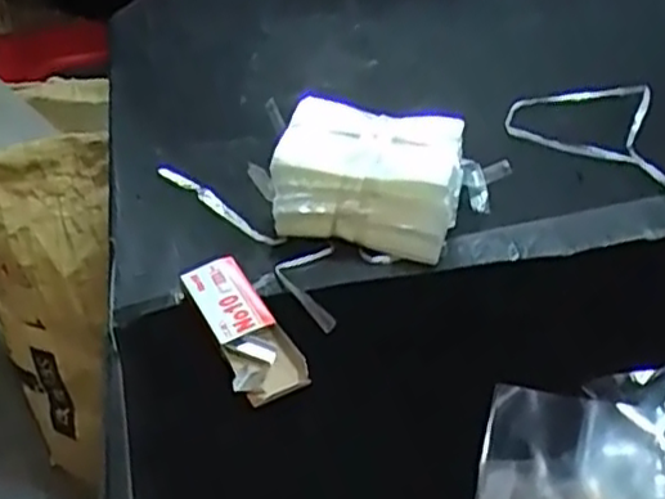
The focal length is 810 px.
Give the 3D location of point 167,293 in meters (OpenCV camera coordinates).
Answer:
(-0.084, 0.023, 0.410)

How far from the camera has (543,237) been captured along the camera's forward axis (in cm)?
44.5

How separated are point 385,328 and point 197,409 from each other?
3.75 inches

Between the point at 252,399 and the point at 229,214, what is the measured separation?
0.128m

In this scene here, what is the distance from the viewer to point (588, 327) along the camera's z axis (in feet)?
1.338

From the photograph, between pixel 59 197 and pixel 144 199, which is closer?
pixel 144 199

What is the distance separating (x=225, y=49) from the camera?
1.891 feet

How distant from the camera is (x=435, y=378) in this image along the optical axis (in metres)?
0.379

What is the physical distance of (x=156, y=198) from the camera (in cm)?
47.7

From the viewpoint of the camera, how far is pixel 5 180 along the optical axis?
0.859 metres

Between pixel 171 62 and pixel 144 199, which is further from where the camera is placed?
pixel 171 62

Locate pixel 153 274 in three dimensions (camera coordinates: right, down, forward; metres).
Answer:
(-0.094, 0.013, 0.421)

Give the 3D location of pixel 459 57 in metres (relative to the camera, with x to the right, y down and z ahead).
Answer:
(0.092, -0.138, 0.583)

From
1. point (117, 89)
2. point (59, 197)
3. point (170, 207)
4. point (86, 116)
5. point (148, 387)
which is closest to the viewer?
point (148, 387)

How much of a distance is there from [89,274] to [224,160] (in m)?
0.427

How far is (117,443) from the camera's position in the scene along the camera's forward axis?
354mm

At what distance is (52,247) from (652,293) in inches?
25.00

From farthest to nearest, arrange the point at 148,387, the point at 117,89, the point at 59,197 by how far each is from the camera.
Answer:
the point at 59,197
the point at 117,89
the point at 148,387

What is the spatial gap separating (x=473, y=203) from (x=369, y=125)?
7.3 cm

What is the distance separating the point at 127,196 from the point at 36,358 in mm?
545

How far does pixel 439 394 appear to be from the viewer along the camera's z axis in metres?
0.379

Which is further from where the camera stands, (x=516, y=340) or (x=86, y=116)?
(x=86, y=116)

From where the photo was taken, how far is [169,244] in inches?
17.34
